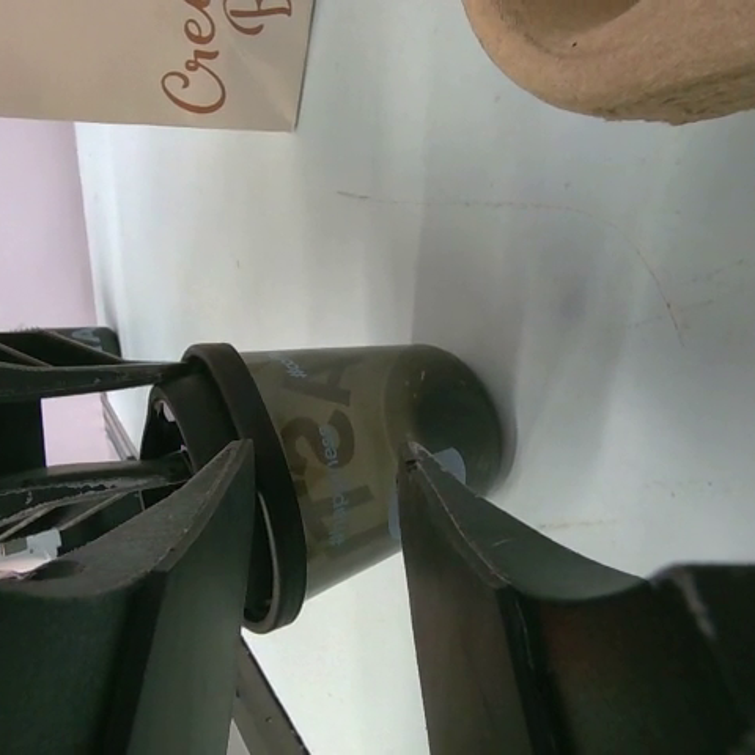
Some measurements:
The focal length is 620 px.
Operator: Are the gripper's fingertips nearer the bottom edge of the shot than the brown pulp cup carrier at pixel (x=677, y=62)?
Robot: Yes
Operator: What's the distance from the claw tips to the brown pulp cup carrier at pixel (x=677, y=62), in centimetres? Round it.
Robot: Approximately 10 centimetres
